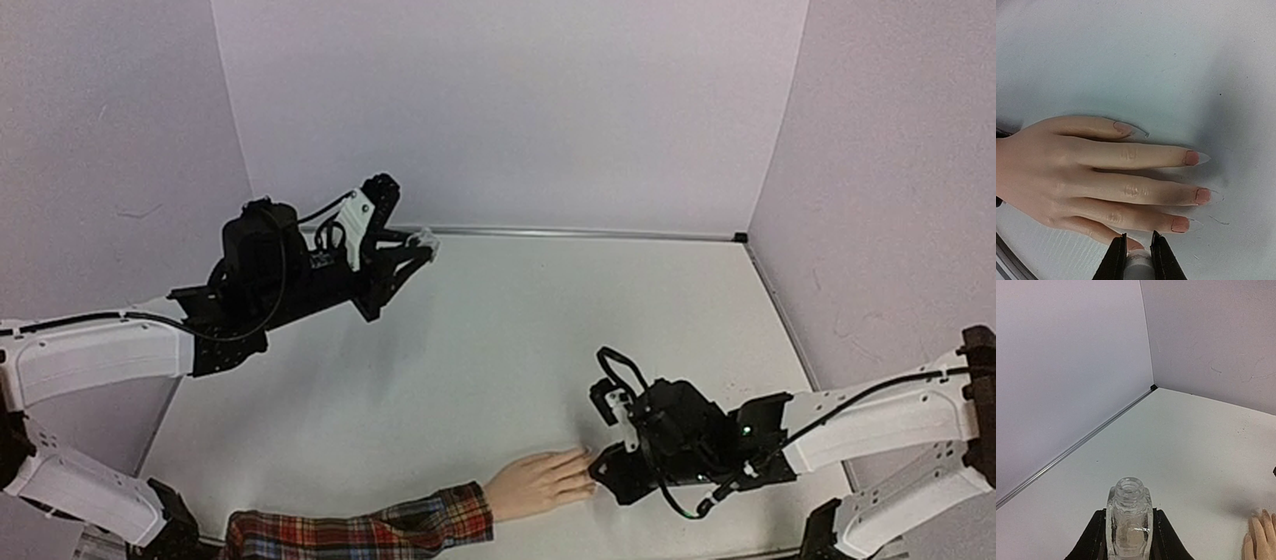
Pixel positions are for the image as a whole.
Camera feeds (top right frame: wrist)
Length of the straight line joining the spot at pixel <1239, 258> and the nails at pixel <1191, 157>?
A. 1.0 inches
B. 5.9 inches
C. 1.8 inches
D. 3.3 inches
D.
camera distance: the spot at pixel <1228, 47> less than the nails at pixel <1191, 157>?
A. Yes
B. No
B.
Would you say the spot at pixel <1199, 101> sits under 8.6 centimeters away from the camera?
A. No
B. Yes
A.
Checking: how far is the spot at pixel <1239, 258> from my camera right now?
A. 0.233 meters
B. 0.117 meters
B.
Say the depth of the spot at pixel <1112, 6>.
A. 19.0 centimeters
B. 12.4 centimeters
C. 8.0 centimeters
A.
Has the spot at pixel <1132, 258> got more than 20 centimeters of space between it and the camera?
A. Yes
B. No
B.
